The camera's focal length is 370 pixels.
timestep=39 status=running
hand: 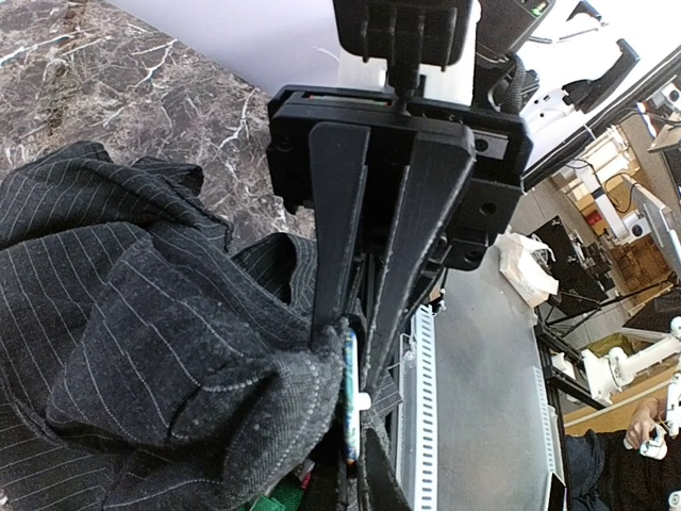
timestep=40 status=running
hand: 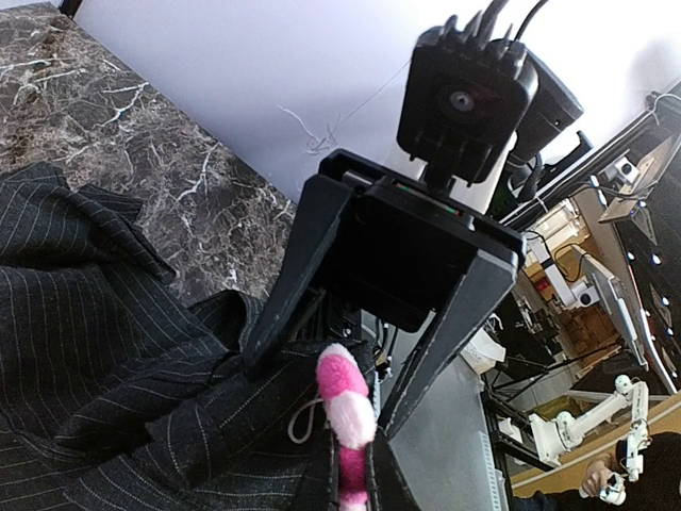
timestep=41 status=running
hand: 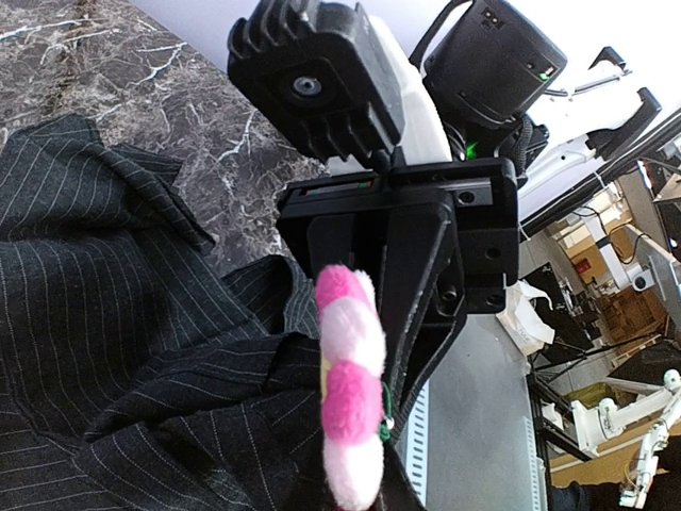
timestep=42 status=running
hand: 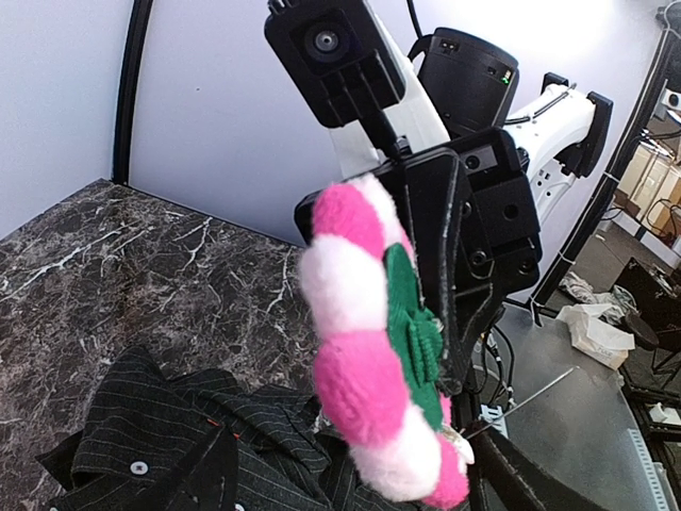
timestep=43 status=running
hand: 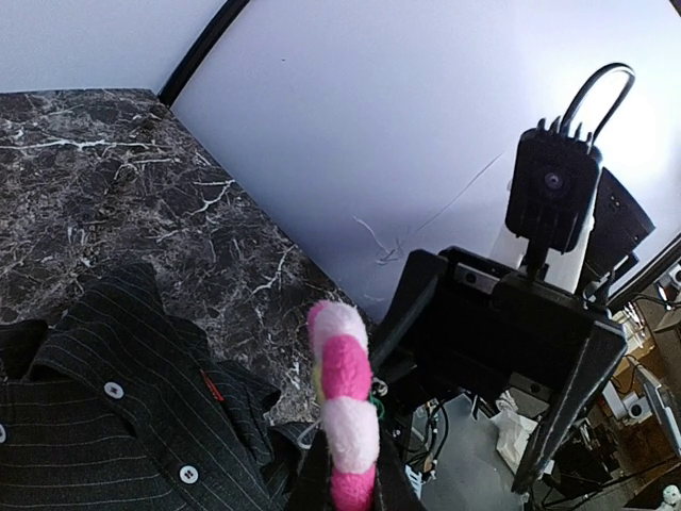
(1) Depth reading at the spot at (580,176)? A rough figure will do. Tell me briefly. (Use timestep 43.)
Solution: Roughly 126 mm.
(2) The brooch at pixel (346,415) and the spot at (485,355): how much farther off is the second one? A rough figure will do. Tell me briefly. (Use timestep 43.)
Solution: Estimated 112 mm.
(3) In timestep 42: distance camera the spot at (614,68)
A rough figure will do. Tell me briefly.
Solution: Estimated at 492 mm.
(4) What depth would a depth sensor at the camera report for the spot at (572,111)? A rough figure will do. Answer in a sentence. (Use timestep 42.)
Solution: It's roughly 316 mm from the lens.
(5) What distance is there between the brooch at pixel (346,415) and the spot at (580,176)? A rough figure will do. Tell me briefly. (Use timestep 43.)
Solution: Close to 132 mm.
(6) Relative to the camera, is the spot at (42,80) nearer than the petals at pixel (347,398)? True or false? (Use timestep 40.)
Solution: false
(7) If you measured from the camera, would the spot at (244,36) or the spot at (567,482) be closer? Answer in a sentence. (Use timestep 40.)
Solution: The spot at (244,36) is nearer the lens.
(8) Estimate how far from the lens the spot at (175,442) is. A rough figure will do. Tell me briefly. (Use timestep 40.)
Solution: Depth: 101 mm.
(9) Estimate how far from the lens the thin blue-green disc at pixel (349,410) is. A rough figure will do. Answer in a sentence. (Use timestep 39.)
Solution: I'd estimate 80 mm.
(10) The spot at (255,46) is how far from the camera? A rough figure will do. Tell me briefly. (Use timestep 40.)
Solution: About 545 mm from the camera.
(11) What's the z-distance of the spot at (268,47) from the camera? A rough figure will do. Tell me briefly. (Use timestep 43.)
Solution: 642 mm, roughly.
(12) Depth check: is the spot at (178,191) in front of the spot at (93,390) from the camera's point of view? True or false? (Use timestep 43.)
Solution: false
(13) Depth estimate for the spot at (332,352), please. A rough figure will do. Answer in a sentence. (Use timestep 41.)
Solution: The depth is 69 mm.
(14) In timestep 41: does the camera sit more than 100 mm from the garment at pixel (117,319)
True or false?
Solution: true
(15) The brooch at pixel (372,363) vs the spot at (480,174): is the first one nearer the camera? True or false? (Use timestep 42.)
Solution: true
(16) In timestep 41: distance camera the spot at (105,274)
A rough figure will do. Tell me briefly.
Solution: Close to 184 mm.
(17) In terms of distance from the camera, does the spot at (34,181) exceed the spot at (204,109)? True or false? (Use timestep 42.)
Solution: false
